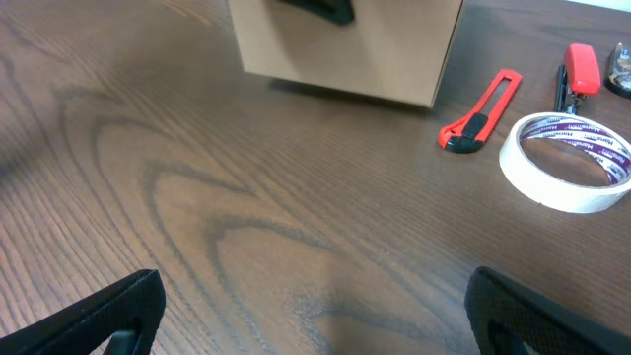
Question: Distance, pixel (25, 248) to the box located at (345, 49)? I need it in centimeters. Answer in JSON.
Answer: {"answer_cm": 30.4}

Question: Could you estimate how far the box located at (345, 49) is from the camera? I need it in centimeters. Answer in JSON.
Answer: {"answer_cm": 26.7}

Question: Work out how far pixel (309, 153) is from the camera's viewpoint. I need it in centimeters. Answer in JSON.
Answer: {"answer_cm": 29.8}

